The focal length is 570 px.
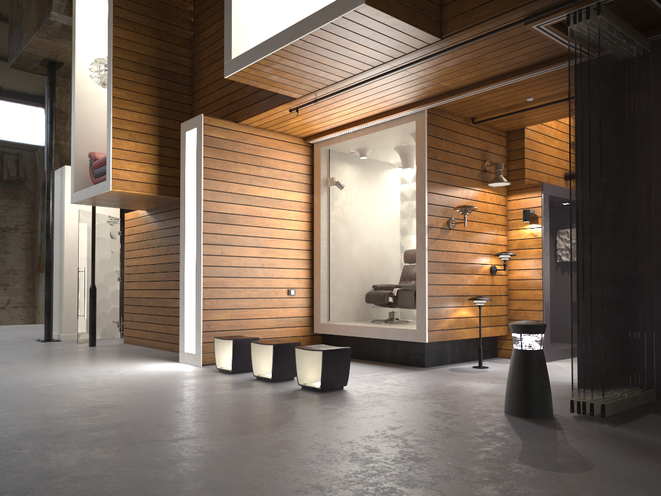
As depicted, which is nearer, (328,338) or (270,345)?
(270,345)

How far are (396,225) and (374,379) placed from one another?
3674mm

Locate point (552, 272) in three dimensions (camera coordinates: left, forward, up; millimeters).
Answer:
(-3319, 8533, 56)

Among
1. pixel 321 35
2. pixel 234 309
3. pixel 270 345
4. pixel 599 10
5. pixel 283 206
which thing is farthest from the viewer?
pixel 283 206

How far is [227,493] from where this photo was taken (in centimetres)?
260

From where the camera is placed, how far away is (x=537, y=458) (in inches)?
124

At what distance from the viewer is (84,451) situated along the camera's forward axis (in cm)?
328

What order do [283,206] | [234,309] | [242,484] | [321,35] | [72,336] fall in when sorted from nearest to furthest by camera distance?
1. [242,484]
2. [321,35]
3. [234,309]
4. [283,206]
5. [72,336]

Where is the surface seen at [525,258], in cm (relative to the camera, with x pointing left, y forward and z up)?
(-257, 752, 24)

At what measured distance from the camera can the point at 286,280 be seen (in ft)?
25.6

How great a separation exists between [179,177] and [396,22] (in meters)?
4.43

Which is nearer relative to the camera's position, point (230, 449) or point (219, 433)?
point (230, 449)

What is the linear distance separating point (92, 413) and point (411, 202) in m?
5.96

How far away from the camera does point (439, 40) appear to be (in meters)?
4.92

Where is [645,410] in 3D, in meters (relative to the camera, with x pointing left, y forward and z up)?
(-2.42, 4.40, -1.03)

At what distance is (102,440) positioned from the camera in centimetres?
353

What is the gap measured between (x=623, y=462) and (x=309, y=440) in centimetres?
177

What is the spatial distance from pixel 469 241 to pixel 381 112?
1.92 meters

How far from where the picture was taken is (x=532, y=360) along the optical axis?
4.19m

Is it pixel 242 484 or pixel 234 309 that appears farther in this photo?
pixel 234 309

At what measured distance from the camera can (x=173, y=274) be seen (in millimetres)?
8587

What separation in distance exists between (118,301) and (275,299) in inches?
185

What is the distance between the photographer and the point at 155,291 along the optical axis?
9030 millimetres
